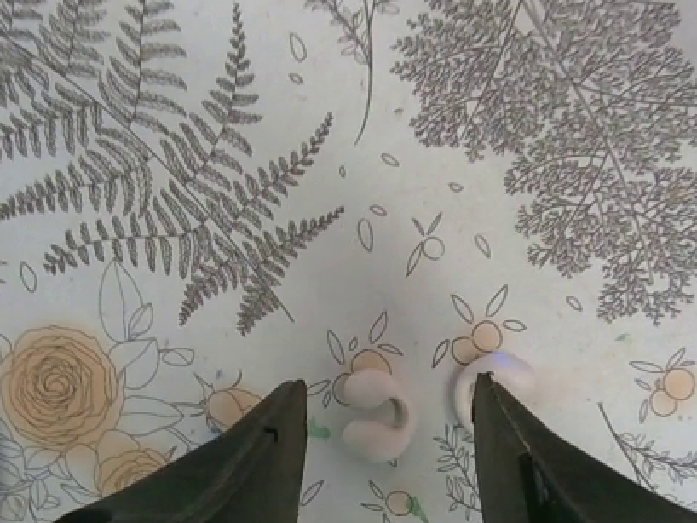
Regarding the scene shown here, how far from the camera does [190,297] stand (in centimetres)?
21.0

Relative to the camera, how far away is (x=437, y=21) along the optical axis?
20.4cm

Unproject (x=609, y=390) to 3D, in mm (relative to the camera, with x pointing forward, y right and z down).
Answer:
(198, 80, 40)

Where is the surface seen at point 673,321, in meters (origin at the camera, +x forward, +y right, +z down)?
(0.196, 0.099, 0.018)

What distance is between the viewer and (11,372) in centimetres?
21.4

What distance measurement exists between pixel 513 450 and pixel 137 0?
0.18 meters

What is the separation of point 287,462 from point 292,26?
14.3cm

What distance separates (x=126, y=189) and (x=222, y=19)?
0.194ft

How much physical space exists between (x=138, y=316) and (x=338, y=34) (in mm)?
105

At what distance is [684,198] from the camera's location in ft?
0.65

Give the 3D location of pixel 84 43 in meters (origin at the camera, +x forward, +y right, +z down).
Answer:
(0.213, -0.080, -0.066)

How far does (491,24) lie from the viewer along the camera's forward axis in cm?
20.2

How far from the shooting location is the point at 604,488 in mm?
83

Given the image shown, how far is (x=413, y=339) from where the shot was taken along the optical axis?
20.3 cm

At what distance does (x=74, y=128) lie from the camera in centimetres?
21.3

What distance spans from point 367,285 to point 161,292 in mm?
64

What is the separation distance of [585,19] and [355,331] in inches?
4.57

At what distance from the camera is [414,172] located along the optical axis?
8.02 inches
